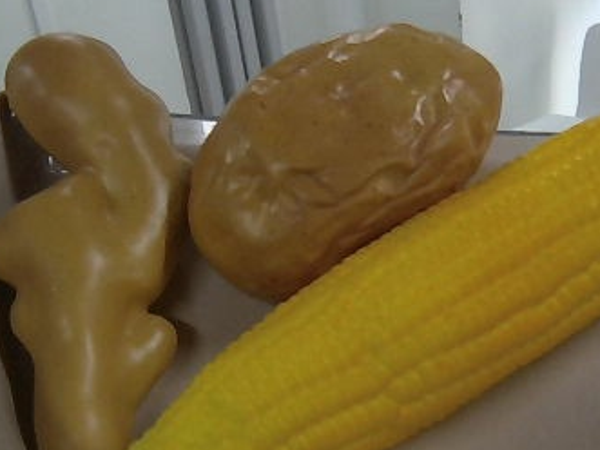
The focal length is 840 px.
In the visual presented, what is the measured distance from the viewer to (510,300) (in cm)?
17.4

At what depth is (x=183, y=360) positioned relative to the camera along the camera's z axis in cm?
19.0

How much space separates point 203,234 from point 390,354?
0.051 m

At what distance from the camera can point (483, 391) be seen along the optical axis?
0.586 feet

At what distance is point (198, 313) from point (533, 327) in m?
0.075

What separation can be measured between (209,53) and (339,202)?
373 mm

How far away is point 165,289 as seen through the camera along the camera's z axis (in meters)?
0.197

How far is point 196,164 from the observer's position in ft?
0.649

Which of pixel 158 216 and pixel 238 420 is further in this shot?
pixel 158 216

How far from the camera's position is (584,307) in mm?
182

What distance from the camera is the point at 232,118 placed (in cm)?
19.4

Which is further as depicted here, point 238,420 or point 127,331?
point 127,331

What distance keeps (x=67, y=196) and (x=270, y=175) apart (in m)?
0.044

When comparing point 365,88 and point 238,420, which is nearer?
point 238,420

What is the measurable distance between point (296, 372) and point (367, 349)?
0.015m

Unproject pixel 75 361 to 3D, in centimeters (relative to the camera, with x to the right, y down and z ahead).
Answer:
(-4.5, 2.7, 17.0)

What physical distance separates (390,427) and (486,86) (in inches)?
3.16

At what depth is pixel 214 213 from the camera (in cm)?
18.8

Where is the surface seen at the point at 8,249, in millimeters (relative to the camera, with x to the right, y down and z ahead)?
(-61, 5, 181)

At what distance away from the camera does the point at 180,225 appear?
198 millimetres

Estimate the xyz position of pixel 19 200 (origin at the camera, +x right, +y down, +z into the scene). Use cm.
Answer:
(-6.6, -0.6, 20.5)
